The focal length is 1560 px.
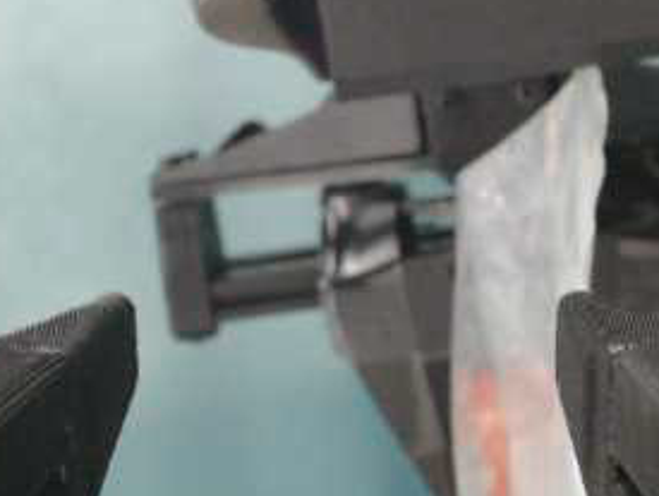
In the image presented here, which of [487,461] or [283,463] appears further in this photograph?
[283,463]

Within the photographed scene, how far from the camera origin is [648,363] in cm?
12.2

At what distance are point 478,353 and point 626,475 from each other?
176mm

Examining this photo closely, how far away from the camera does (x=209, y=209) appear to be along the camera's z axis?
1.145ft

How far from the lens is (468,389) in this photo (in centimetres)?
30.7

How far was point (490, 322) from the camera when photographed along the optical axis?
298 millimetres

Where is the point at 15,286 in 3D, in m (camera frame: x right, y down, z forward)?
(-0.098, 0.012, 0.487)

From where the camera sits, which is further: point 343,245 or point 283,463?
point 283,463

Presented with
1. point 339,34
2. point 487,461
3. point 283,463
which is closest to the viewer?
point 339,34

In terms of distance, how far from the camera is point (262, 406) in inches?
18.03

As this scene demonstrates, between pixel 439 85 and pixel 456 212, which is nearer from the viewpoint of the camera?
pixel 439 85

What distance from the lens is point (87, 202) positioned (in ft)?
1.622

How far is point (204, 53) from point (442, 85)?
26.3 cm

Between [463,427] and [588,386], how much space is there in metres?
0.177

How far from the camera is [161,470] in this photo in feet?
1.494

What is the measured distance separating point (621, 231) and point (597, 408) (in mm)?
198

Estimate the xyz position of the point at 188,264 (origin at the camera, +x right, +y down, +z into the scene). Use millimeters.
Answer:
(-31, 4, 338)

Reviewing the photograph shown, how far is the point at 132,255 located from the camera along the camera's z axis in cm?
48.4

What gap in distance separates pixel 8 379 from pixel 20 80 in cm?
40.8

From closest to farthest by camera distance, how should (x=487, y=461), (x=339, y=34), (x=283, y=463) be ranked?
(x=339, y=34), (x=487, y=461), (x=283, y=463)

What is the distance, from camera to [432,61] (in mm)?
251

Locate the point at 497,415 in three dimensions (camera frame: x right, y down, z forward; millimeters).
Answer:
(32, 32, 297)

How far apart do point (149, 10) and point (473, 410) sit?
256mm
